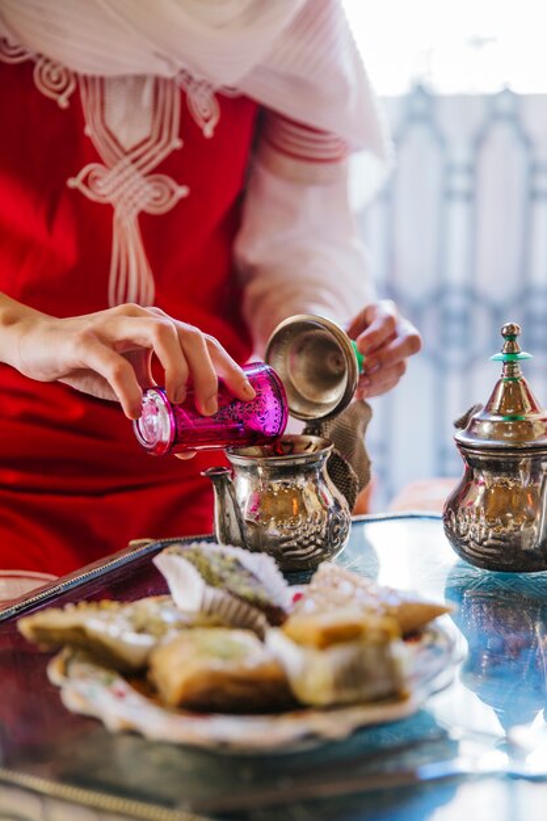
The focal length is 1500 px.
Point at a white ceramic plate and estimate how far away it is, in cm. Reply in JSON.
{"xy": [249, 729], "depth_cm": 65.5}
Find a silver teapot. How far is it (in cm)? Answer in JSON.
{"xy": [294, 463], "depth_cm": 91.0}
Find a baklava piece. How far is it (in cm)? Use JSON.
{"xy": [218, 673], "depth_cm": 66.7}
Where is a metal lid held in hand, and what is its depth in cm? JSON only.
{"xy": [314, 365], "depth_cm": 104.1}
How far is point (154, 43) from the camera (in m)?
1.106
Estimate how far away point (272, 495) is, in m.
0.913
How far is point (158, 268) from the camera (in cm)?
114.6
